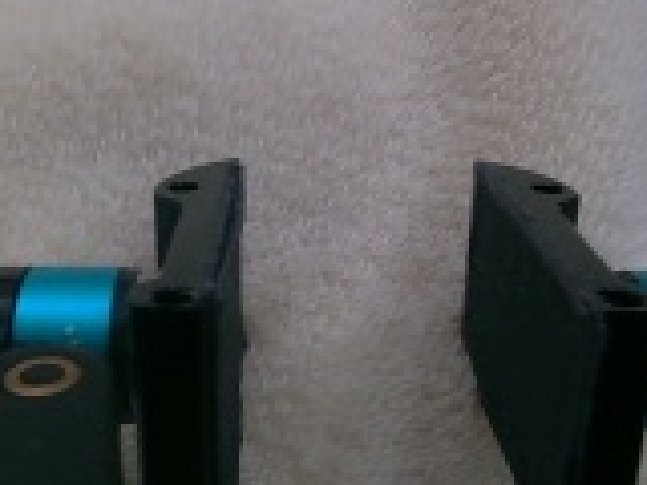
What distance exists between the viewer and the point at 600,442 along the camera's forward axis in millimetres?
73

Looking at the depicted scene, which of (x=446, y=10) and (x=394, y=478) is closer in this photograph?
(x=394, y=478)

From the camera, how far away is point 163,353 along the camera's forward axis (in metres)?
0.071

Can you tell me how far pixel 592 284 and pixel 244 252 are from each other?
4.5 cm

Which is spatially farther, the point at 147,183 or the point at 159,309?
the point at 147,183

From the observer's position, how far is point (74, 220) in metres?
0.106

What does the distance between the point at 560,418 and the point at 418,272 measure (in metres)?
0.033

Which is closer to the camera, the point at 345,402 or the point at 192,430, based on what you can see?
the point at 192,430

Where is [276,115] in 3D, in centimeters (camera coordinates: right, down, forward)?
(-0.6, -1.7, 11.8)

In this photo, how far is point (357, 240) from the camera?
0.357 ft

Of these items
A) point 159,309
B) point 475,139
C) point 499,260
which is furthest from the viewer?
point 475,139

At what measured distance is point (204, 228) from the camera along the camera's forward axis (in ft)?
0.271

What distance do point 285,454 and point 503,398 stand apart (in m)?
0.024

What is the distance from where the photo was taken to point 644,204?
0.386ft

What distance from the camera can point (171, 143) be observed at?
4.48 inches

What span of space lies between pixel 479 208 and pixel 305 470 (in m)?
0.034

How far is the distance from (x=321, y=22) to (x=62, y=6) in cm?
3.7

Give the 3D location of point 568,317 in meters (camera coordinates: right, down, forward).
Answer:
(0.020, 0.006, 0.075)

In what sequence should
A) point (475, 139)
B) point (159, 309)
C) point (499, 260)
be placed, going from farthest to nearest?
point (475, 139) → point (499, 260) → point (159, 309)

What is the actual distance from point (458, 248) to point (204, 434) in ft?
0.158

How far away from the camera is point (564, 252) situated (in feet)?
0.268

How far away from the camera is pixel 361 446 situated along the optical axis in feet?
0.314

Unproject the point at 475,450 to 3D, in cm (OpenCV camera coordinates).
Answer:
(1.6, 2.2, 9.7)
